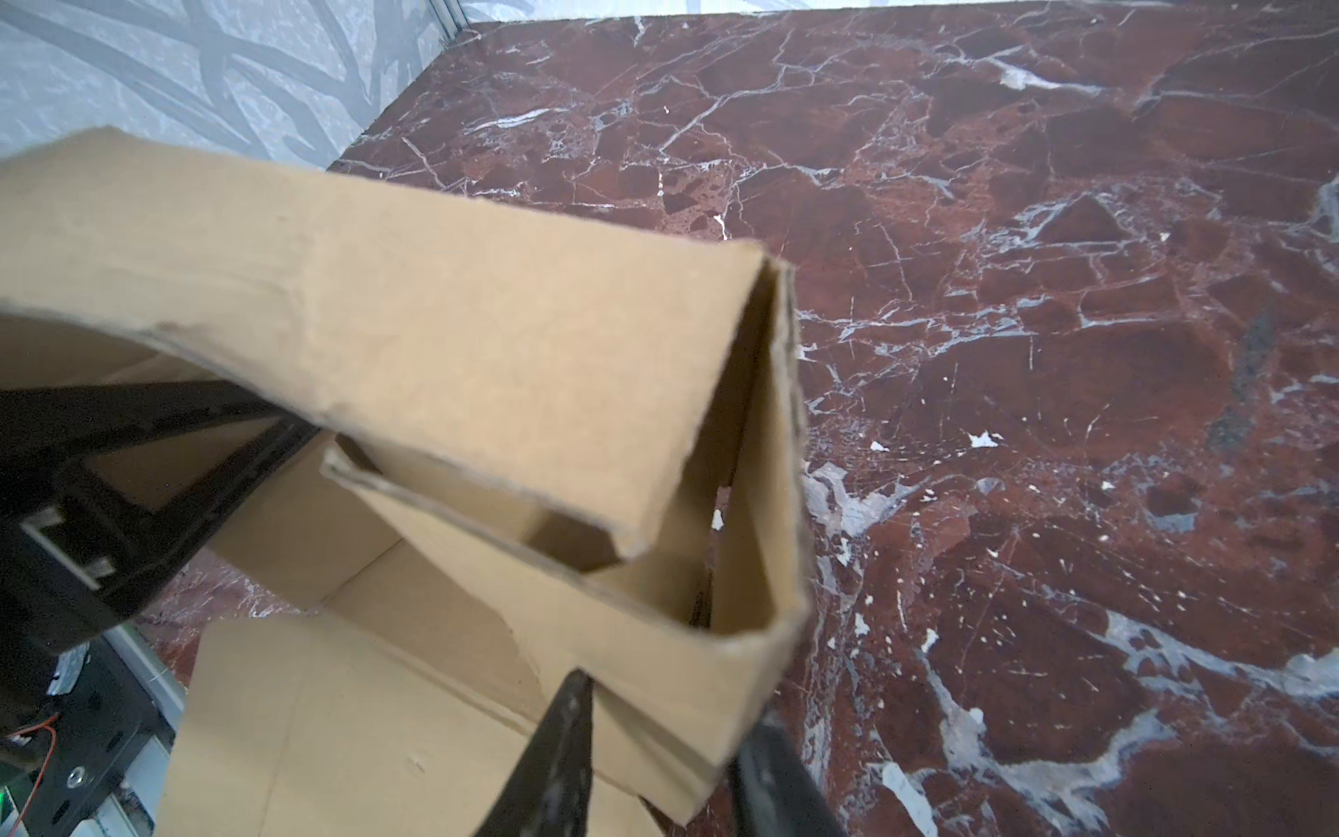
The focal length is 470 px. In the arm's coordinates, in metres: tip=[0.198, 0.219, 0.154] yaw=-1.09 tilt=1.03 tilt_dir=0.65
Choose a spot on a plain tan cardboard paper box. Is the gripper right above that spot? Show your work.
Plain tan cardboard paper box: pixel (546, 370)
Where the gripper would land: (733, 710)
Error right in the image ≈ 0.003 m
Error up in the image ≈ 0.031 m
Image right, in the arm's axes = (cos(yaw), sin(yaw)) = (cos(-1.09), sin(-1.09)) = (0.462, -0.887)
Image up, in the arm's axes = (-sin(yaw), cos(yaw)) = (0.887, 0.462)
Move = error right × image right + error up × image up = 0.003 × (0.462, -0.887) + 0.031 × (0.887, 0.462) = (0.029, 0.012) m
New position = tip + move = (0.198, 0.219) + (0.029, 0.012) = (0.227, 0.231) m
Distance to move = √(0.029² + 0.012²) = 0.031 m
Lined up (within 0.02 m)? 0.031 ≥ 0.02, so no
